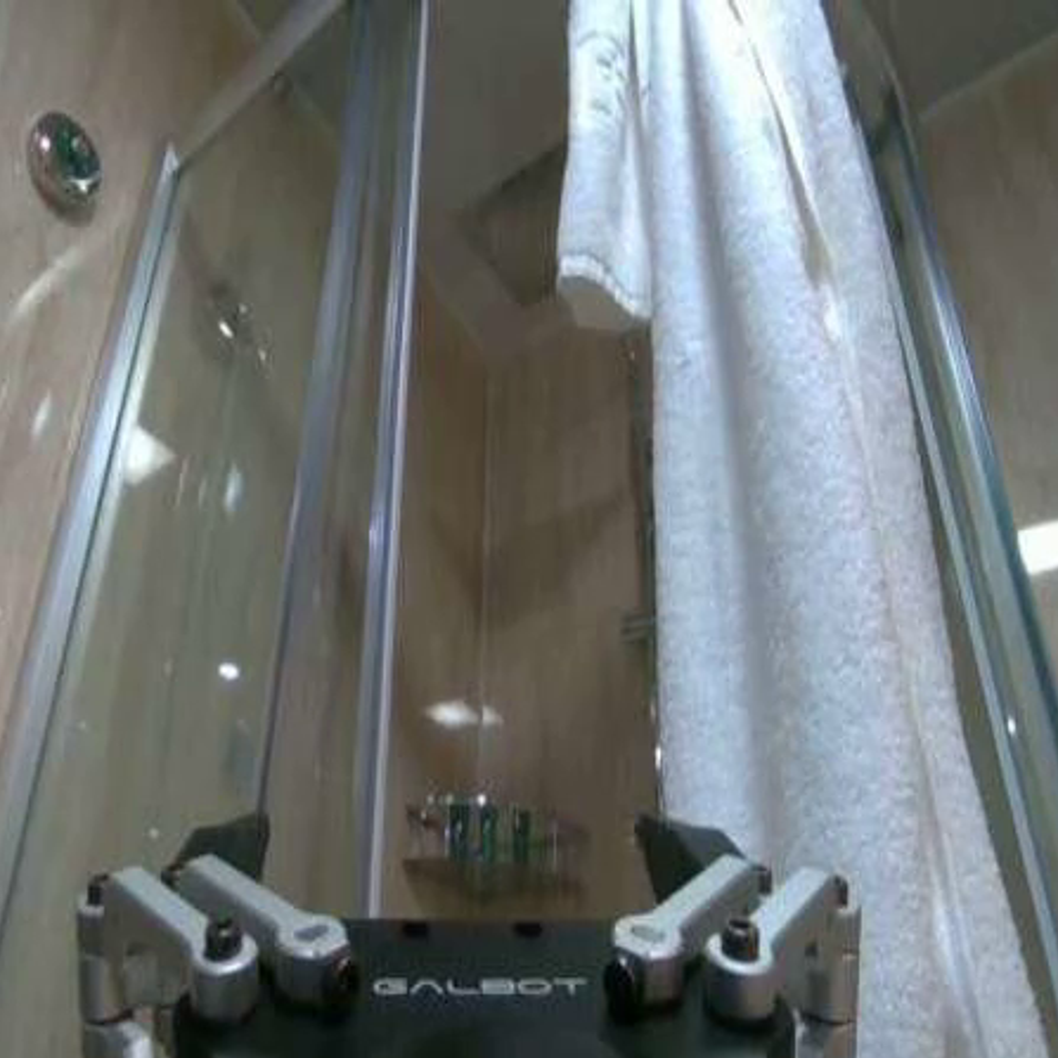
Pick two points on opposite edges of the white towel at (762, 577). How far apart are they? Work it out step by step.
True size ≈ 15.9 cm
Opposite edges: (658, 598), (932, 543)
Apparent size = sqrt((932 - 658)^2 + (598 - 543)^2) = 279 px
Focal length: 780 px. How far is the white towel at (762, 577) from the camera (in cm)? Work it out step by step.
Depth = focal length * true size / apparent size = 780 * 15.9 / 279 = 44.5 cm
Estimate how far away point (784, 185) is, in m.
0.46
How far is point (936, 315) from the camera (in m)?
0.81
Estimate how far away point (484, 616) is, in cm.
157.2
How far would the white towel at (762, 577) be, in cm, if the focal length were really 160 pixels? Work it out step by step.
Depth = focal length * true size / apparent size = 160 * 15.9 / 279 = 9.1 cm
